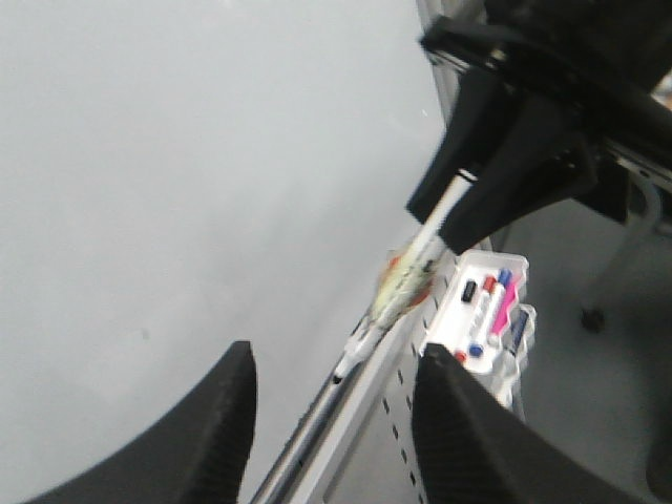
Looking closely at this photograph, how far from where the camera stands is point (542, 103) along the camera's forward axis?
21.4cm

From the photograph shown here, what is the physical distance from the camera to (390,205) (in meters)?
0.53

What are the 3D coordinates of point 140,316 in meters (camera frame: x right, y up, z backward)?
(-0.108, -0.047, -0.287)

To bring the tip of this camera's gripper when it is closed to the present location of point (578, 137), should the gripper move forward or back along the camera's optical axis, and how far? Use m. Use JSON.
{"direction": "forward", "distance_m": 0.095}

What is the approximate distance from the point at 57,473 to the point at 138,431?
45 mm

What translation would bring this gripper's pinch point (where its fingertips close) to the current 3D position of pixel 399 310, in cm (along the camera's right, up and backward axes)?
(3.1, -0.6, -13.6)

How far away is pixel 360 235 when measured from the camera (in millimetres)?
483

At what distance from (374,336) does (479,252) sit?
52.1 centimetres

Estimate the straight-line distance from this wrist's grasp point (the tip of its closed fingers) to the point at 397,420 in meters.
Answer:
0.50

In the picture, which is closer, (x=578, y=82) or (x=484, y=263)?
(x=578, y=82)

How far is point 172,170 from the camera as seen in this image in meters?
0.30

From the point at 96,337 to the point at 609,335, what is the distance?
1461 millimetres

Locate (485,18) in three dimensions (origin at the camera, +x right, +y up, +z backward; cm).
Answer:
(7.1, 10.2, -24.9)

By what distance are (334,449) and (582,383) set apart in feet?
3.60

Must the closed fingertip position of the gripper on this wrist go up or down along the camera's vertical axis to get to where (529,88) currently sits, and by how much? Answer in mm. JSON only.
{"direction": "up", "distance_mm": 93}

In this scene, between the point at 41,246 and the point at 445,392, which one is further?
the point at 41,246

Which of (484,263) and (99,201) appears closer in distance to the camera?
(99,201)

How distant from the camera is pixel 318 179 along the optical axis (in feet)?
1.38

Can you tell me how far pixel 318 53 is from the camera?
41.3 centimetres

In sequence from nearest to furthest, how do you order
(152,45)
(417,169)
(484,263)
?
(152,45) → (417,169) → (484,263)

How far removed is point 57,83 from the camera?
0.801 feet

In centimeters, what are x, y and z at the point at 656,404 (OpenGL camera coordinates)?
(75.7, -41.1, -123.6)

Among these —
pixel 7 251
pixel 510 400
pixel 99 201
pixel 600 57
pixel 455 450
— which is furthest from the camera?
pixel 510 400

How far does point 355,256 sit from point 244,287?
146 mm

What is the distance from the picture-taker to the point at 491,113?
227 millimetres

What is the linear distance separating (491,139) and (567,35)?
0.05 m

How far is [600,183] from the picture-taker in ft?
0.80
